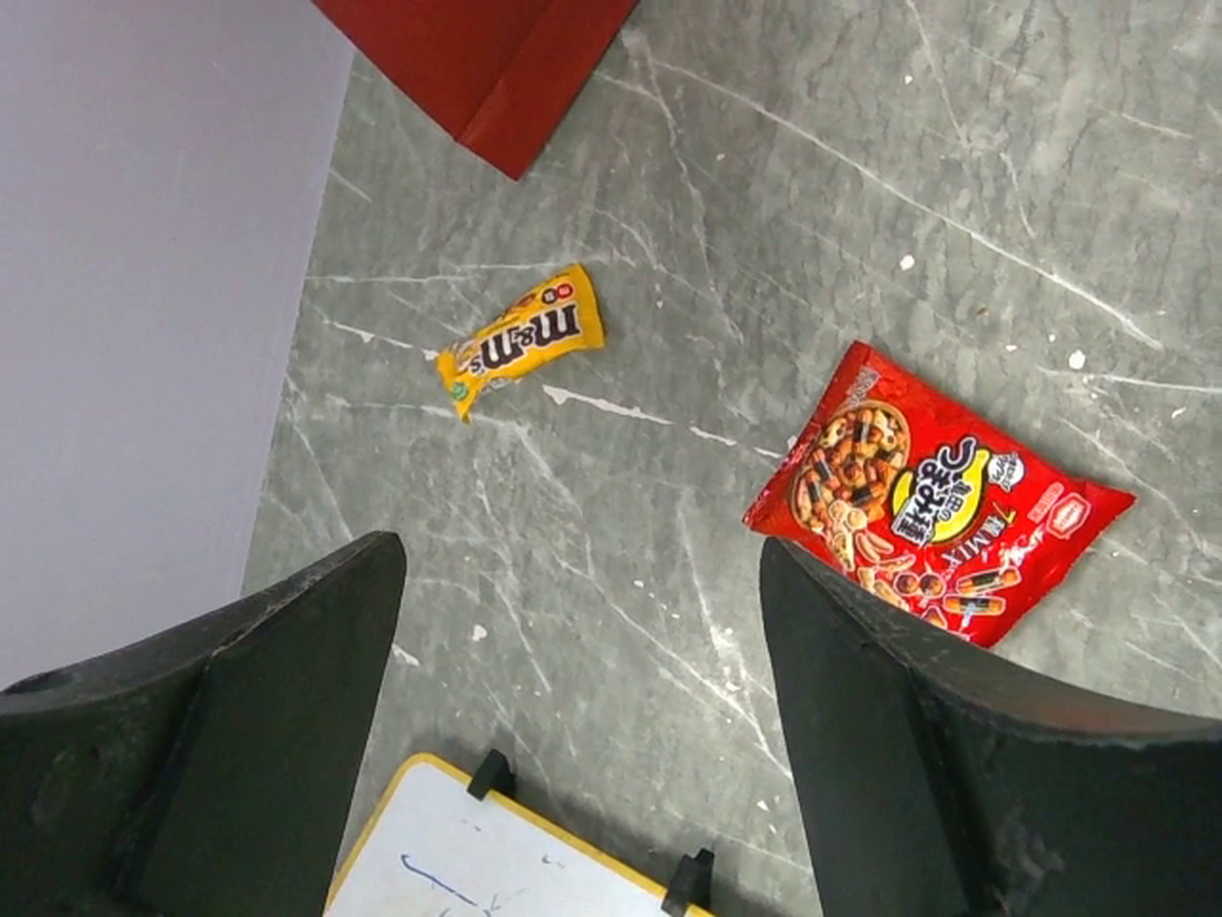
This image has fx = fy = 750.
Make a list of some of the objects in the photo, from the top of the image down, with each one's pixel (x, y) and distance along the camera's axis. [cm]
red box: [499, 77]; 43.4 cm
yellow candy packet: [556, 318]; 47.8 cm
red snack bag: [890, 482]; 36.2 cm
white board panel: [430, 849]; 48.1 cm

